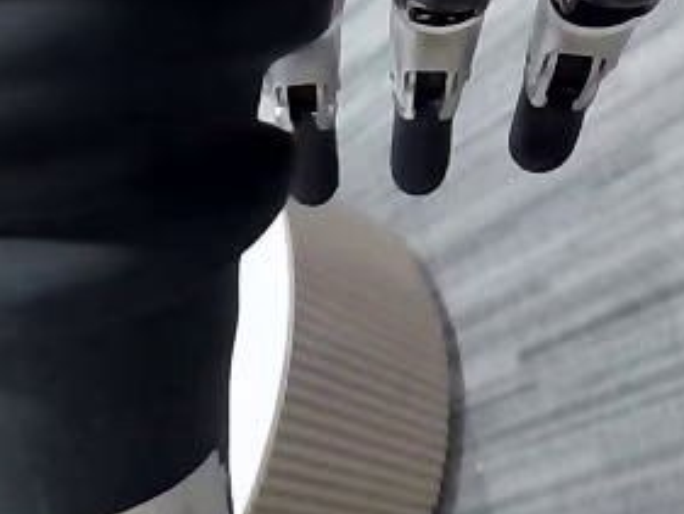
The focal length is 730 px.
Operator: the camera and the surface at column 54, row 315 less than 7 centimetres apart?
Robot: yes
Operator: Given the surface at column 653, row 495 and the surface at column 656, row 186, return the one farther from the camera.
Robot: the surface at column 656, row 186
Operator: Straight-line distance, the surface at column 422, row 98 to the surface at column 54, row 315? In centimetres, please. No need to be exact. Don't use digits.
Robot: thirteen centimetres
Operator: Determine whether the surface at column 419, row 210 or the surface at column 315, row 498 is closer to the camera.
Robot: the surface at column 315, row 498
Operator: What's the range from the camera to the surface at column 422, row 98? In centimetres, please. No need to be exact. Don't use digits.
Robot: seventeen centimetres
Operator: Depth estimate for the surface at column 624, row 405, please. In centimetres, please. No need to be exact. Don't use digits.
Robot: sixty-one centimetres
